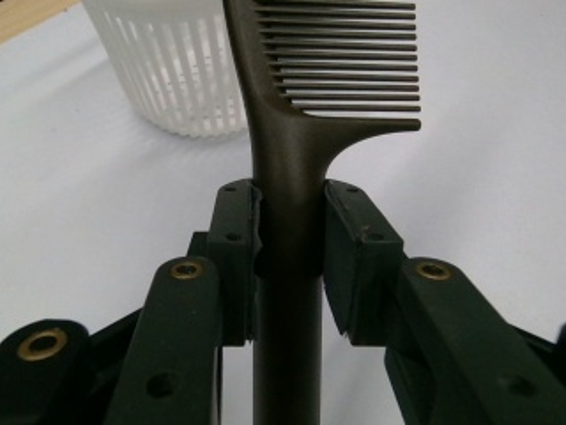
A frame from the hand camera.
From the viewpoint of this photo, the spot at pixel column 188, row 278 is 2.7in away.
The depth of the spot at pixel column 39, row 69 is 10.3in.
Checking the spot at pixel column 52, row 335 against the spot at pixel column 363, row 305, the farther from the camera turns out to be the spot at pixel column 363, row 305.
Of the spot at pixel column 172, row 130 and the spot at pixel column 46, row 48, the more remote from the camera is the spot at pixel column 46, row 48.
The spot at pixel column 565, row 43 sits 11.2in from the camera.
